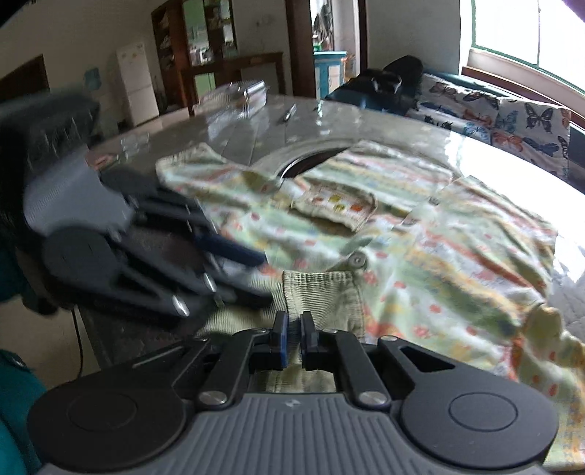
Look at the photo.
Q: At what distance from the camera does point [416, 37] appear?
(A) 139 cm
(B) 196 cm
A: A
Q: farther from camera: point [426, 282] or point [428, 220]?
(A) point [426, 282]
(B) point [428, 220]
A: B
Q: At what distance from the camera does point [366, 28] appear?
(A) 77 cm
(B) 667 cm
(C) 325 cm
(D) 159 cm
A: D
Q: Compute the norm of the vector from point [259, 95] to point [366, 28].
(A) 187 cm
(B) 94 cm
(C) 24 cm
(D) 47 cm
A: A
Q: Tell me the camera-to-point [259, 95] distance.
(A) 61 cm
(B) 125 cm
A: A
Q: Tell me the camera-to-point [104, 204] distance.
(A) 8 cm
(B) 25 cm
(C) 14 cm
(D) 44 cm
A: C
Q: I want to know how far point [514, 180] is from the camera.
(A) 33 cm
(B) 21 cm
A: A
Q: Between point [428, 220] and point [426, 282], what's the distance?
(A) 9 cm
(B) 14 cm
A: A
